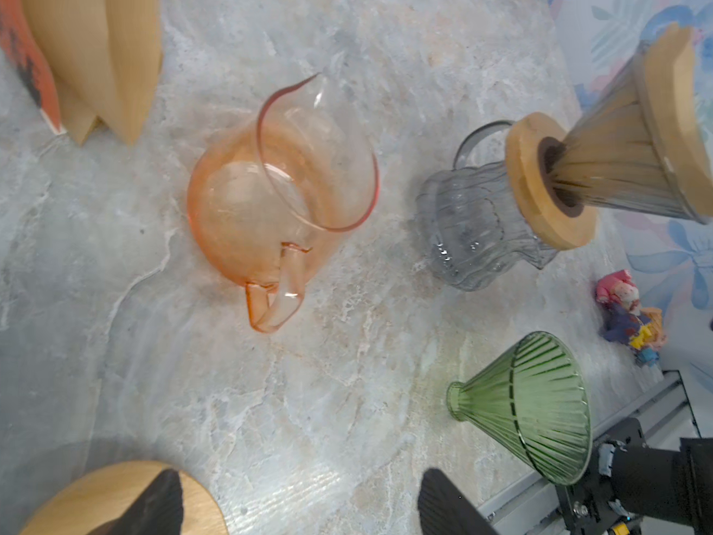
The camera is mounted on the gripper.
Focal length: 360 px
Q1. closest to cam between the spot at pixel (39, 59) and the grey ribbed carafe at (468, 232)?
A1. The spot at pixel (39, 59).

Q2. Which object has the greater depth, the spot at pixel (63, 74) or the spot at pixel (511, 373)?
A2. The spot at pixel (511, 373).

Q3. Compared to the spot at pixel (152, 84), how much farther from the lens is the spot at pixel (608, 67)? A rough figure will do. Say it as you would aloud.
A3. Twenty-one inches.

Q4. Which has more distance from the camera: the spot at pixel (505, 311) or the spot at pixel (33, 66)?
A4. The spot at pixel (505, 311).

Q5. From the grey ribbed carafe at (468, 232), how far is the spot at pixel (33, 66)? A rough figure will do. Say it as you would aloud.
A5. Twelve inches.

